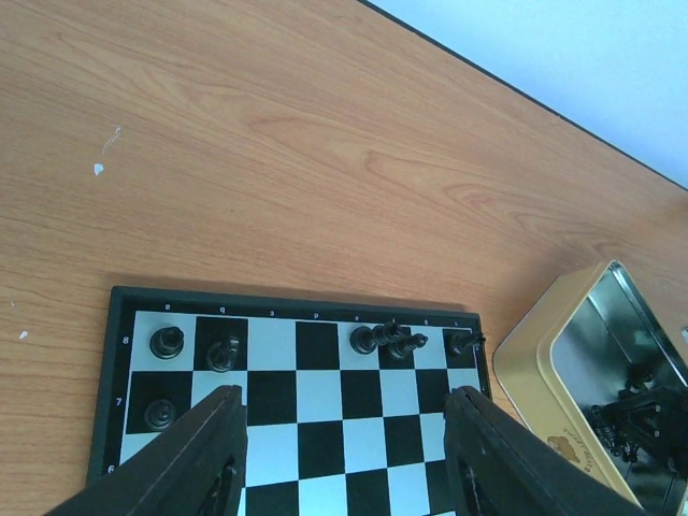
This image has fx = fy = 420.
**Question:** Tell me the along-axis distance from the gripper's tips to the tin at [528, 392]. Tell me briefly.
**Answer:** 201 millimetres in the pointing direction.

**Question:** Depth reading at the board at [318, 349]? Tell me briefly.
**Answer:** 279 millimetres or so.

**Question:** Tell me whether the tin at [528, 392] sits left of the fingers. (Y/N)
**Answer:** N

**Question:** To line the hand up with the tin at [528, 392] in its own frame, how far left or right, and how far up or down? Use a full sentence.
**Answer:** Move the gripper 154 millimetres to the right and 177 millimetres down.

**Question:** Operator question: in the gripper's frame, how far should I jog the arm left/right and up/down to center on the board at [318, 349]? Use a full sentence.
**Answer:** The gripper should go 18 millimetres to the left and 100 millimetres down.

